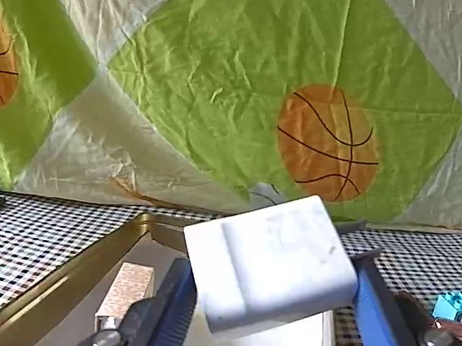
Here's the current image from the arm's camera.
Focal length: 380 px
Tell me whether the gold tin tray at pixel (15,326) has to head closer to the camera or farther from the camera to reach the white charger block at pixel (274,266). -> closer
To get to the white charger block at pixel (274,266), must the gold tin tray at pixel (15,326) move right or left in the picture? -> right
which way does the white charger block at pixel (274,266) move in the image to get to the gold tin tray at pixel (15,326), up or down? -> down
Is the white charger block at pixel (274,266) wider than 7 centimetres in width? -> no
